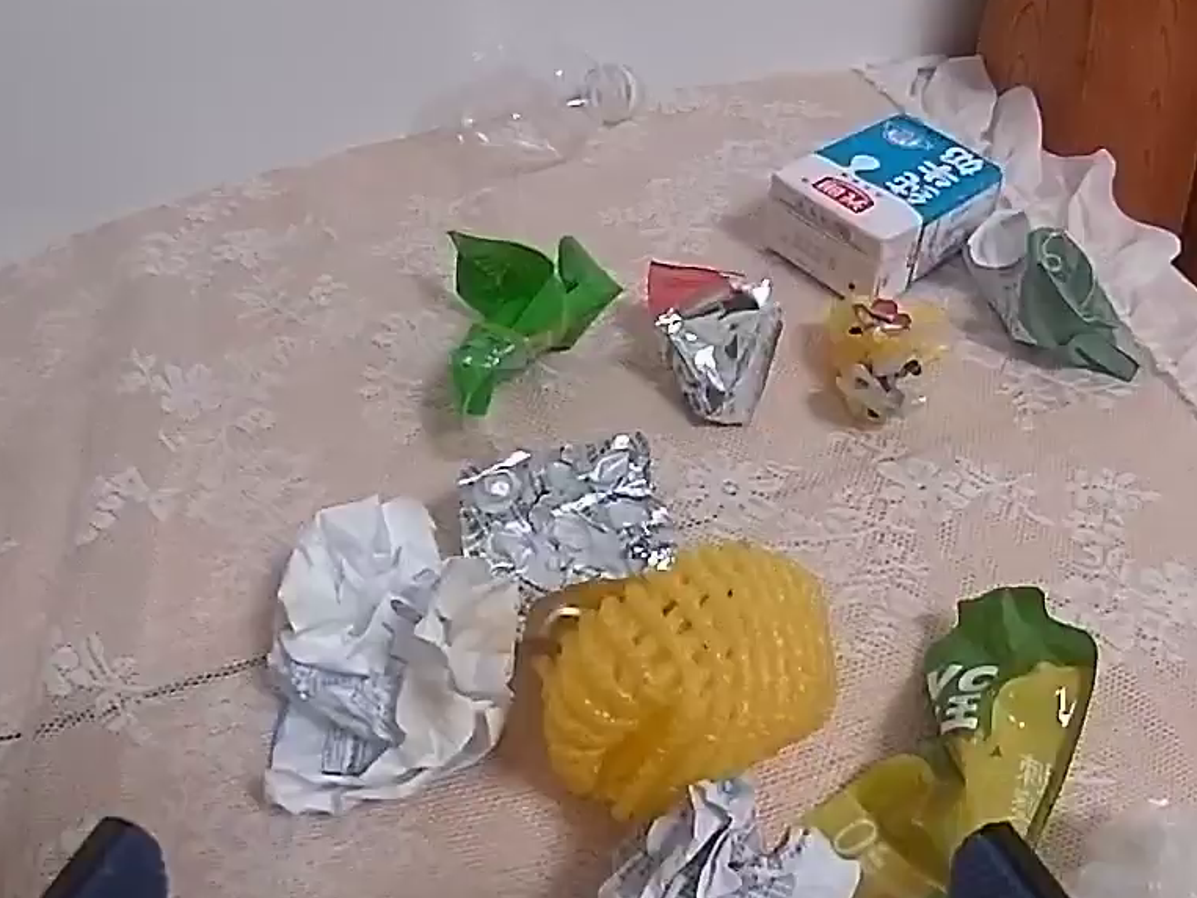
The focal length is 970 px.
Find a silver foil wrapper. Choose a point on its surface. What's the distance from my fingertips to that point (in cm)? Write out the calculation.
Where the fingertips would meet: pixel (552, 829), depth ≈ 13.1 cm
Silver foil wrapper: pixel (725, 336), depth ≈ 34.4 cm
Forward = object depth - fingertip depth = 34.4 - 13.1 = 21.3 cm
Right of the fingertips ≈ 6.3 cm
Down from the fingertips ≈ -12.3 cm
Total distance = √(forward² + right² + down²) = √(21.3² + 6.3² + (-12.3)²) = 25.4 cm
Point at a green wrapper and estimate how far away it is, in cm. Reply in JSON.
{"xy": [534, 308], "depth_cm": 33.3}
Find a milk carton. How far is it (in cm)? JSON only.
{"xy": [882, 203], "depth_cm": 37.2}
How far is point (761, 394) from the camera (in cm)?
35.7
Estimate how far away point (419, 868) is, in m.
0.261
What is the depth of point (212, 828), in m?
0.268
